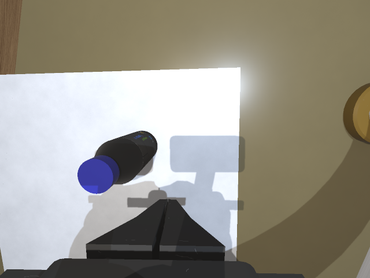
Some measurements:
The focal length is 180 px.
Q: How far is the bottle at (117, 161) away from the point at (26, 195)? (in inches) Tell me briefly.
A: Around 10.5 inches, point to point.
Q: When you look at this photo, can you tell me which of the two, the bottle at (117, 161) or the point at (315, 27), is positioned farther away from the camera that took it? Tell me briefly.
A: The point at (315, 27) lies farther out.
Q: How far is the point at (244, 75) from me, looking through this camera? (in inches) Tell me briefly.
A: Close to 10.7 inches.
Q: depth from camera for the point at (334, 220)
(in inches) Tell me briefly.
A: Close to 11.7 inches.
Q: Along the viewing direction, how far away is the point at (26, 195)? (in inches) Tell me briefly.
A: The point at (26, 195) sits about 12.3 inches away.
Q: distance from camera to the point at (263, 231)? (in inches) Tell me briefly.
A: Depth: 12.0 inches.
Q: Let me know the depth of the point at (281, 271). (in inches) Tell me briefly.
A: Roughly 12.3 inches.
Q: For this image, determine the depth of the point at (86, 79). (in inches) Tell me briefly.
A: About 11.1 inches.
